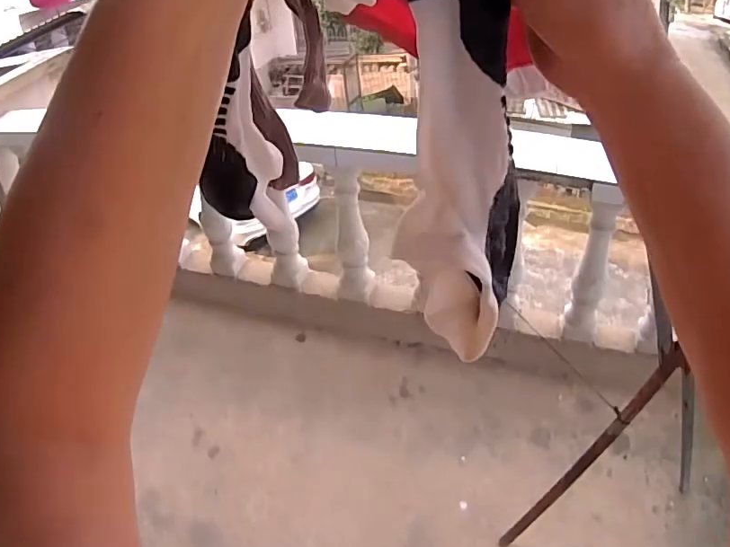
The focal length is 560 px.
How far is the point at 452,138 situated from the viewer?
24.3cm

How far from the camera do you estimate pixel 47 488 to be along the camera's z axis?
0.180 metres

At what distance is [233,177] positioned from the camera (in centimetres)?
36.4

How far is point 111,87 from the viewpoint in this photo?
0.160m

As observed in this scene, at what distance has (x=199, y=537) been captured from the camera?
1.426 metres

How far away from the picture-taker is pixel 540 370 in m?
1.772
